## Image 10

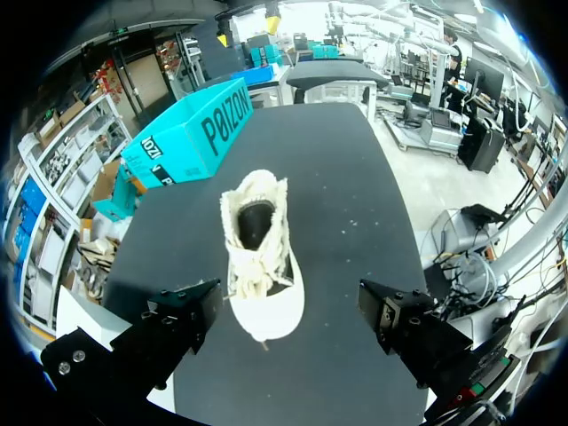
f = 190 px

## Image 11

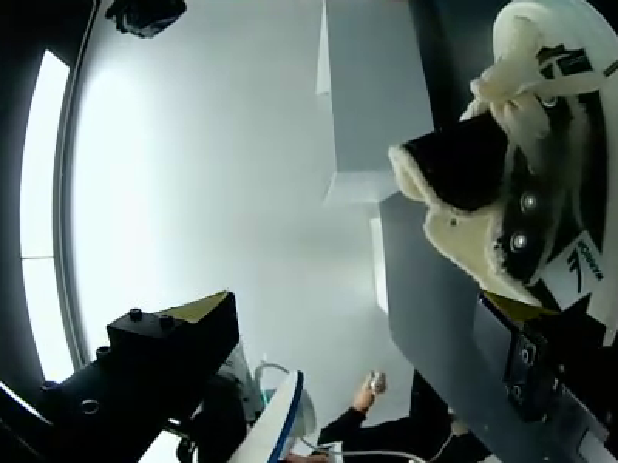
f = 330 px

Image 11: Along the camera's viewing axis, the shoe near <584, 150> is 0.11m out.
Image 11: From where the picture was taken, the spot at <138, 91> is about 1.64m away.
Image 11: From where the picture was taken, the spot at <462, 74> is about 0.30m away.
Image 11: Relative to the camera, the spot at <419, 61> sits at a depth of 0.41m.
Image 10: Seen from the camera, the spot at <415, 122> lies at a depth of 1.61m.
